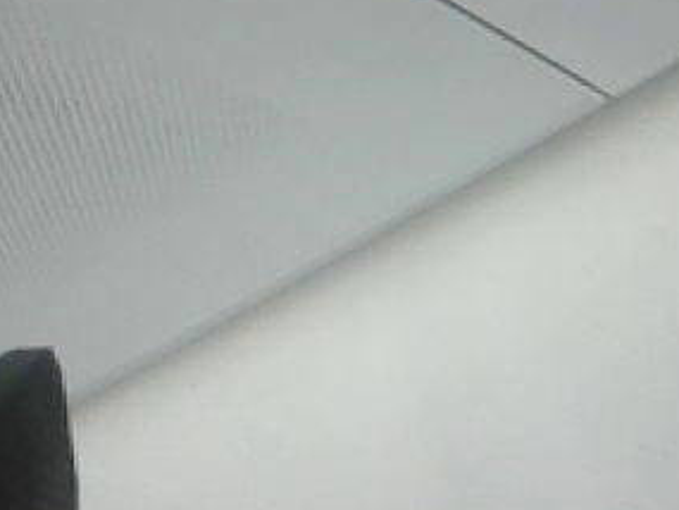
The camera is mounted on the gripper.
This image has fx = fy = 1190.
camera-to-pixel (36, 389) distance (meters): 0.122
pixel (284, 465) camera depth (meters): 0.284
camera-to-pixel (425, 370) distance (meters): 0.266
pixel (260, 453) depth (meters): 0.291
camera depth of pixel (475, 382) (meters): 0.257
